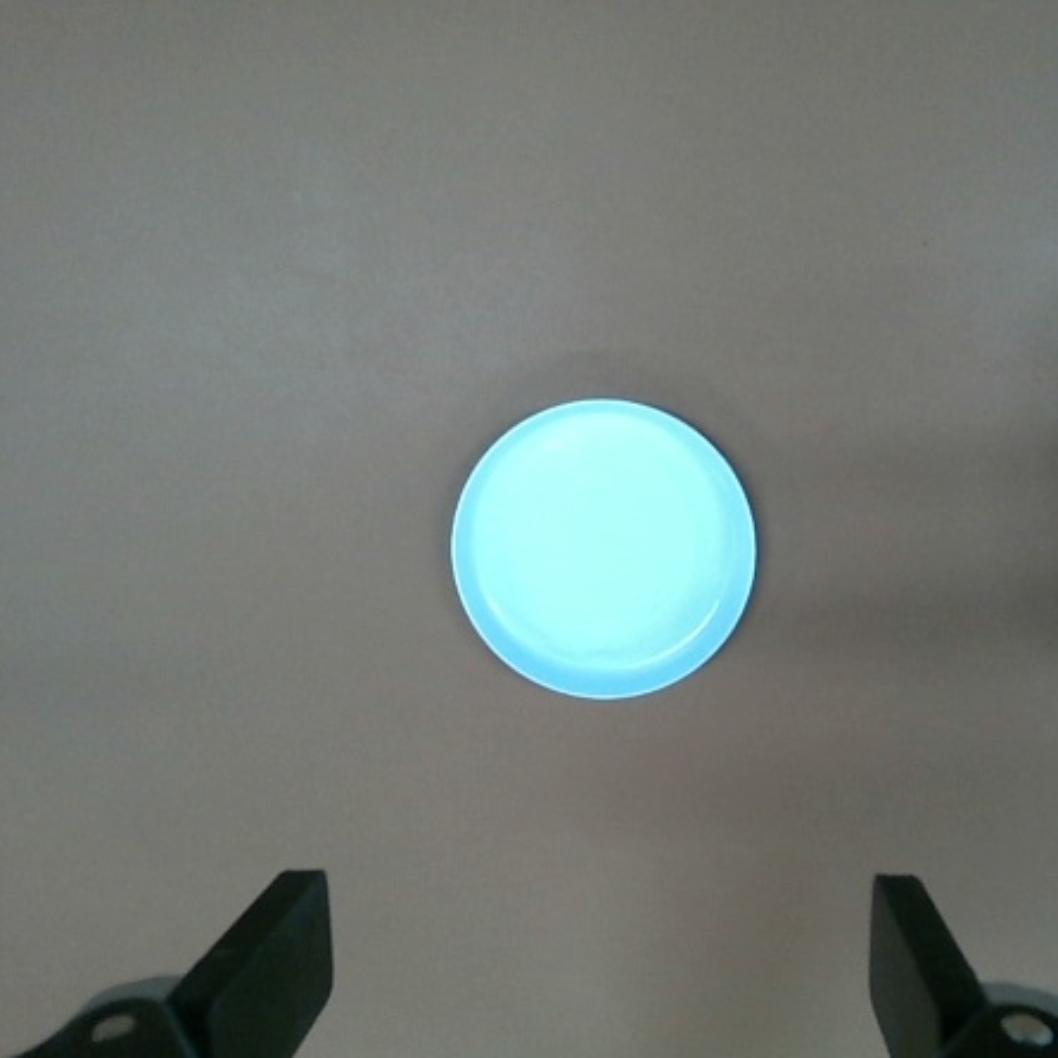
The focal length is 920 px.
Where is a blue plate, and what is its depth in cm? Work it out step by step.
Pixel: (606, 527)
Opposite edges: (451, 550), (755, 550)
Span in pixels = 755 - 451 = 304 px
Physical span ≈ 18.6 cm
Depth = focal length × physical span / span in pixels = 920 × 18.6 / 304 = 56.3 cm
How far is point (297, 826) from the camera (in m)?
0.62
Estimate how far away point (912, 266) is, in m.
0.54
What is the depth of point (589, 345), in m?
0.55
